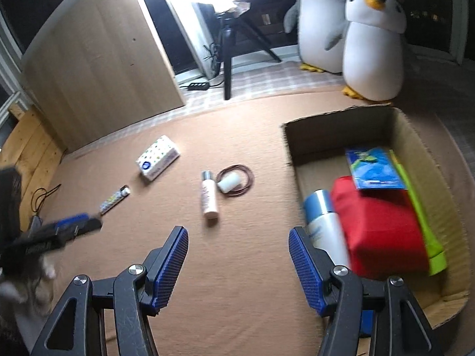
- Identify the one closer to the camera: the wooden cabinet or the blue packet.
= blue packet
